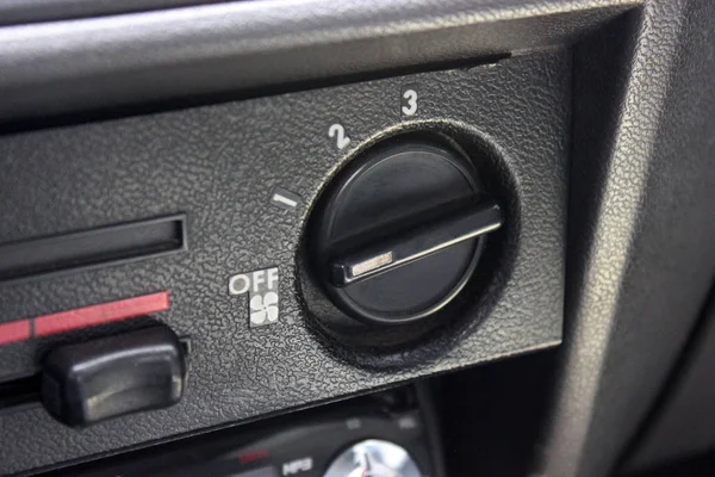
Input: Distance from the black slider knob near 113,376 to point 56,251? No need to be exact.
Output: Just about 3 centimeters.
Input: Between point 694,228 and the black slider knob near 113,376, what's closest to the camera?
Output: The closer one is the black slider knob near 113,376.
Input: Distance from camera to point 56,251: does it exceed 20 centimeters?
Output: yes
Input: Point 656,191 is it farther from camera than point 105,6?
Output: yes
Input: If you stretched a string from point 656,191 straight to point 105,6, how long would it be? No need to be exact.
Output: Straight line: 13 centimeters.
